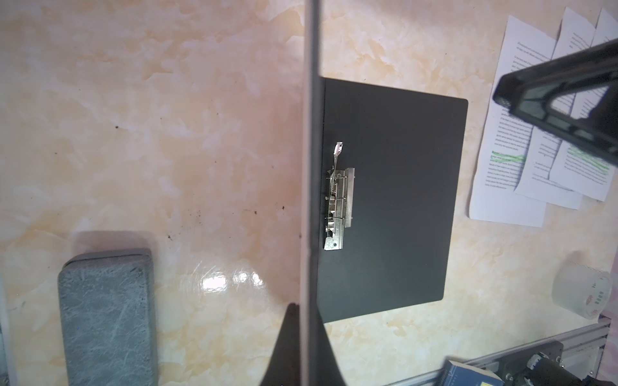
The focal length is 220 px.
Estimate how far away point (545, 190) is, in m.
0.410
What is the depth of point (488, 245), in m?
0.388
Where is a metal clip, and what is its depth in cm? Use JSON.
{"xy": [342, 177], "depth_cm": 27.7}
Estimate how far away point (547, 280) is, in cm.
45.7
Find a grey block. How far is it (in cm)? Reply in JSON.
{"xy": [106, 282], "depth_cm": 19.5}
